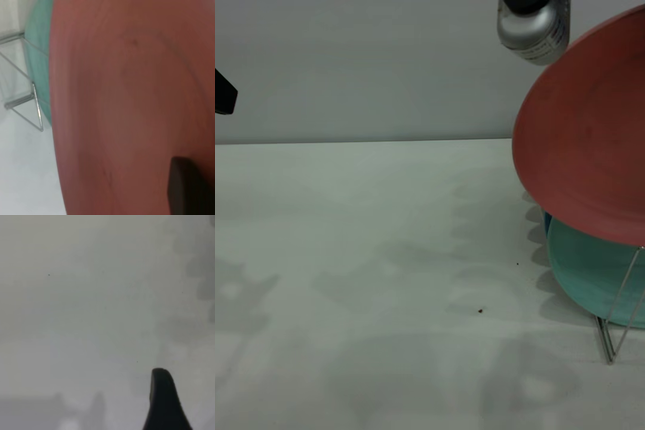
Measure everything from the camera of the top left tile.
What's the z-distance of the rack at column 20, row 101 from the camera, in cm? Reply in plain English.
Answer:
From the lens, the rack at column 20, row 101 is about 37.0 centimeters away.
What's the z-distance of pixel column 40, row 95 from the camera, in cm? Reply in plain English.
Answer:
From the lens, pixel column 40, row 95 is about 36.5 centimeters away.
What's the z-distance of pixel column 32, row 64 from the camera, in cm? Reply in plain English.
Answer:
From the lens, pixel column 32, row 64 is about 34.8 centimeters away.
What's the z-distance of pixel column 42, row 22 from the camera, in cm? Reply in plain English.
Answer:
From the lens, pixel column 42, row 22 is about 29.7 centimeters away.
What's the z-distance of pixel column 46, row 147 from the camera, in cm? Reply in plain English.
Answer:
From the lens, pixel column 46, row 147 is about 43.2 centimeters away.
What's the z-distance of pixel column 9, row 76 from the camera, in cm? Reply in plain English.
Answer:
From the lens, pixel column 9, row 76 is about 34.6 centimeters away.
